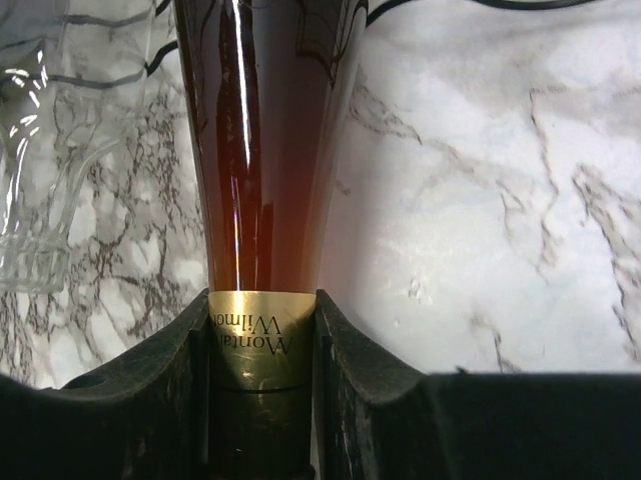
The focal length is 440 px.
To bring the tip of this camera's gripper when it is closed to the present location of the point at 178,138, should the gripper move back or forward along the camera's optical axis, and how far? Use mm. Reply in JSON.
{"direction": "forward", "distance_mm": 46}

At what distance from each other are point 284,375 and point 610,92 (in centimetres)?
13.9

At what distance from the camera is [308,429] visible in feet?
0.392

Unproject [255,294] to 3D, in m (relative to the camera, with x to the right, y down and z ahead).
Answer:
(-0.017, 0.015, 0.115)

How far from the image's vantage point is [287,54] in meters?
0.124

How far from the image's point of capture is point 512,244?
0.149 metres

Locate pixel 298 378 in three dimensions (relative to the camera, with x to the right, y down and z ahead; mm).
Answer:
(-6, 37, 116)

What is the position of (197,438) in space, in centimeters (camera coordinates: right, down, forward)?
(-3.0, 4.8, 10.2)

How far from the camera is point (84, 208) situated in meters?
0.201

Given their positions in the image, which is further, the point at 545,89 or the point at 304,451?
the point at 545,89

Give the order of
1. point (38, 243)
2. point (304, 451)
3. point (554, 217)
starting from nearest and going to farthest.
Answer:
1. point (304, 451)
2. point (554, 217)
3. point (38, 243)

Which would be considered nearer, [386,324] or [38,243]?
[386,324]

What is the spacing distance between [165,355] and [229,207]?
1.89 inches

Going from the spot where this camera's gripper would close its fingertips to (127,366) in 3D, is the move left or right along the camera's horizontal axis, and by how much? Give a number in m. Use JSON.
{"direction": "left", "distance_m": 0.018}

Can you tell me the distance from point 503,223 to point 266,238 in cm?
8.3

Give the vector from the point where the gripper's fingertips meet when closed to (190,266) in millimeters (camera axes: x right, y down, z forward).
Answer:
(-37, -9, 32)

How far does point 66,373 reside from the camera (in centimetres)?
18.6

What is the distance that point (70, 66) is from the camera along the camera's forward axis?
0.683 ft

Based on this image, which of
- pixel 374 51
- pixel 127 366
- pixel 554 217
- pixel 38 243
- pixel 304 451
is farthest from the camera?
pixel 38 243

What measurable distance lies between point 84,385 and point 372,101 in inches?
5.66

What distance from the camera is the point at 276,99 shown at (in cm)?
12.2

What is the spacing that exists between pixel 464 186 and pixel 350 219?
42mm

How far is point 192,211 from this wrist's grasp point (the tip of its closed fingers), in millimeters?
61

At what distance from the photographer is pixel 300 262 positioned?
0.121m

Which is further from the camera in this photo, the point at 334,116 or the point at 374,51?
the point at 374,51

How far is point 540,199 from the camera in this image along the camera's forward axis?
15.0 cm
